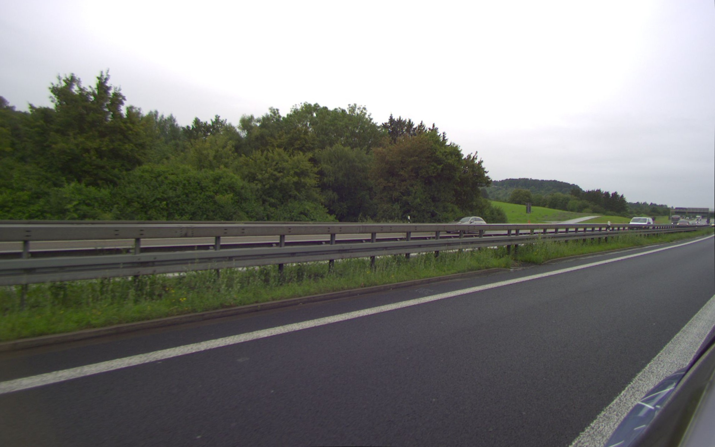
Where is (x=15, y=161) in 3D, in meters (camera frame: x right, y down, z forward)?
(-17.54, -2.91, 19.22)

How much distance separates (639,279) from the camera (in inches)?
370

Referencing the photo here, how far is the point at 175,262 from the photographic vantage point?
19.5ft

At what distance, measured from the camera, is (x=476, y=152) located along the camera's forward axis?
144 ft

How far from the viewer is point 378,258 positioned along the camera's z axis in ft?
33.7

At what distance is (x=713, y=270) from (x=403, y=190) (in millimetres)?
25614

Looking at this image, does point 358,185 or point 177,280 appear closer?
point 177,280

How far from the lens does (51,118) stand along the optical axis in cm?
2050

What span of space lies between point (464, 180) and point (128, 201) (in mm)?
33640

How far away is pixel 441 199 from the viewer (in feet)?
125

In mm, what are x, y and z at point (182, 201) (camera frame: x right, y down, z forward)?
(-10179, -1009, 22129)

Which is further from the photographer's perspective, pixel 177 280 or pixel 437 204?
pixel 437 204

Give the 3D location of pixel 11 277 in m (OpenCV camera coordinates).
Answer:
(-4.32, 0.71, 4.68)

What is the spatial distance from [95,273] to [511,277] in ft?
29.1

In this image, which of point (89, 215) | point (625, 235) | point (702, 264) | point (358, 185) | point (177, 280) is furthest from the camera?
point (358, 185)

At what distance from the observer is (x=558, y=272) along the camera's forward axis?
1067cm

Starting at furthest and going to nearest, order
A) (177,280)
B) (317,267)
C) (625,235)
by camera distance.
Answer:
1. (625,235)
2. (317,267)
3. (177,280)

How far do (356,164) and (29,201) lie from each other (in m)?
31.0

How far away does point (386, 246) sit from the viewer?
30.0 ft

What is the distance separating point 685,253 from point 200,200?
85.3 ft

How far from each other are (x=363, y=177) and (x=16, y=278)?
41.3m

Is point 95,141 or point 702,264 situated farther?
point 95,141

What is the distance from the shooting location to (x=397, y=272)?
906 centimetres
